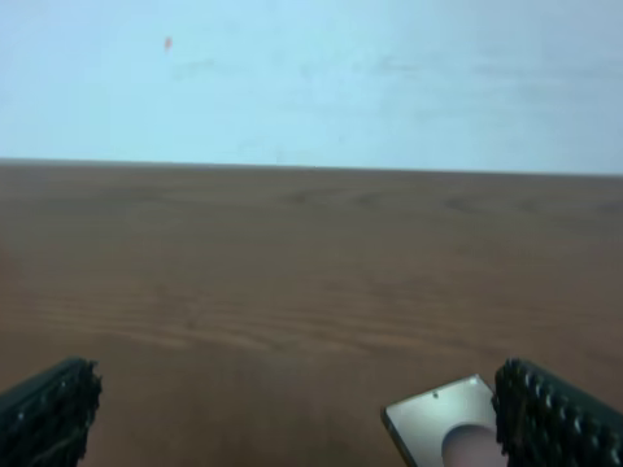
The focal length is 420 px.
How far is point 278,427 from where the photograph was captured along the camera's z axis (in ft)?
0.862

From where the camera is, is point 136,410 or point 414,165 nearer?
point 136,410

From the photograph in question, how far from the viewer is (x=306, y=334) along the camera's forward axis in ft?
1.091

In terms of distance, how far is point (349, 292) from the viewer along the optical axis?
37.9 centimetres

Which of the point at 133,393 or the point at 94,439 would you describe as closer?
the point at 94,439

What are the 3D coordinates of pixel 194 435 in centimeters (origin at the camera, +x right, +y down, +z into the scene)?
(-7.2, 12.4, 25.6)

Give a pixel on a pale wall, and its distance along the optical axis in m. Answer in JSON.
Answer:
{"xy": [297, 78], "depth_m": 0.551}

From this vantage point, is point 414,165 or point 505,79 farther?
point 414,165

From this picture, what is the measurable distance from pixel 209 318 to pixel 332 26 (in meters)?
0.386

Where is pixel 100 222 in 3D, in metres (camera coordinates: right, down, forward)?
(-0.238, -0.012, 0.468)

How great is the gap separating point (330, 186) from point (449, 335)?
0.282 metres

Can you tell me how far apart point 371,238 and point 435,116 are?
0.748ft

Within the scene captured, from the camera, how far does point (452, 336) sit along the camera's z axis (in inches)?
13.21

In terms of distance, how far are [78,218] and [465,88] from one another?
50.8 cm

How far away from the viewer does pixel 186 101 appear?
22.34 inches

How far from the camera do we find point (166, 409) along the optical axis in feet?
0.886

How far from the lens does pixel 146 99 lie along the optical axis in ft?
1.856

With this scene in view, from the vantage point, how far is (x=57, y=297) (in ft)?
1.177
